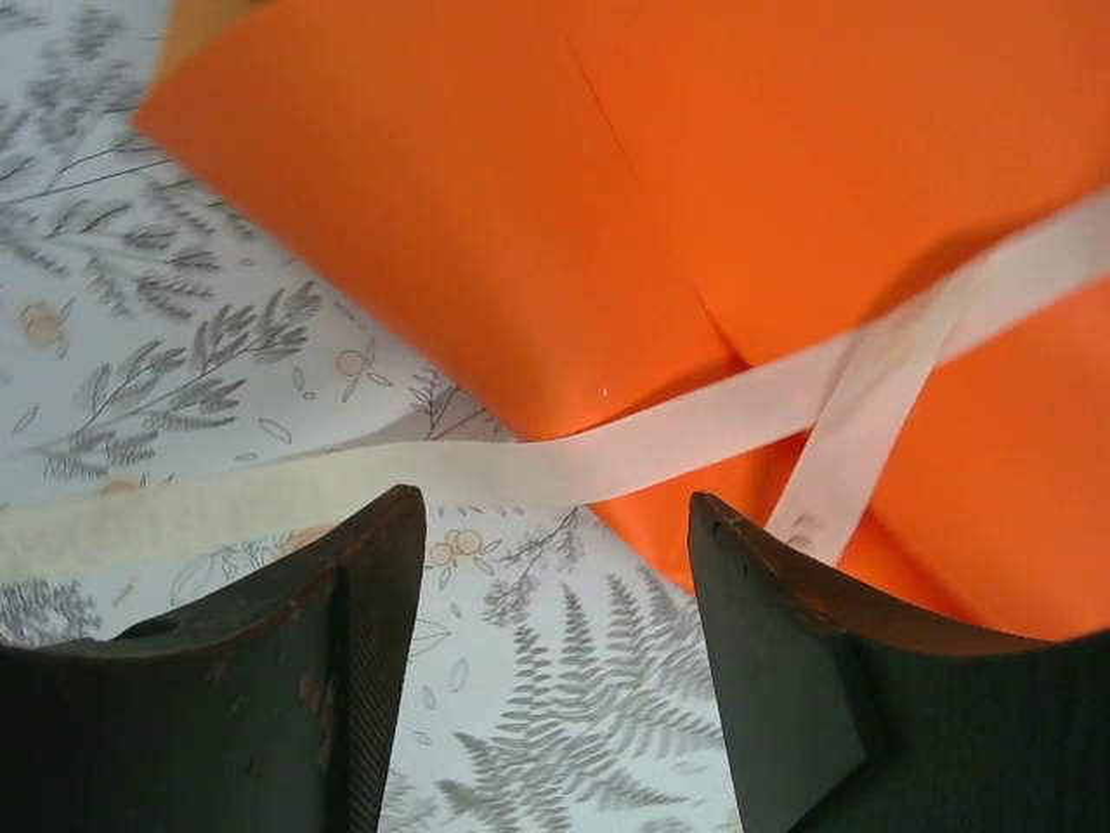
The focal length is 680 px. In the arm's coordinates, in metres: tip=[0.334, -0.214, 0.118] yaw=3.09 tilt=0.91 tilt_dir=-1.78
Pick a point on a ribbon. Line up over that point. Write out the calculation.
Ribbon: at (522, 465)
Where the gripper would land: (506, 477)
Error right in the image: about 0.005 m
Error up in the image: about 0.004 m
Image right, in the arm's axes = (cos(yaw), sin(yaw)) = (cos(3.09), sin(3.09)) = (-0.999, 0.052)
Image up, in the arm's axes = (-sin(yaw), cos(yaw)) = (-0.052, -0.999)
Move = error right * image right + error up * image up = 0.005 * (-0.999, 0.052) + 0.004 * (-0.052, -0.999) = (-0.005, -0.004) m
New position = tip + move = (0.334, -0.214) + (-0.005, -0.004) = (0.329, -0.218) m
Distance to move = sqrt((-0.005)^2 + (-0.004)^2) = 0.006 m
Lined up to begin with (within 0.02 m)? 0.006 < 0.02, so yes
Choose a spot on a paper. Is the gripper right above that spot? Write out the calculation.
Paper: at (694, 193)
Where the gripper would land: (506, 477)
Error right in the image: about 0.060 m
Error up in the image: about 0.095 m
Image right, in the arm's axes = (cos(yaw), sin(yaw)) = (cos(3.09), sin(3.09)) = (-0.999, 0.052)
Image up, in the arm's axes = (-sin(yaw), cos(yaw)) = (-0.052, -0.999)
Move = error right * image right + error up * image up = 0.060 * (-0.999, 0.052) + 0.095 * (-0.052, -0.999) = (-0.065, -0.092) m
New position = tip + move = (0.334, -0.214) + (-0.065, -0.092) = (0.269, -0.306) m
Distance to move = sqrt((-0.065)^2 + (-0.092)^2) = 0.113 m
Lined up (within 0.02 m)? 0.113 >= 0.02, so no
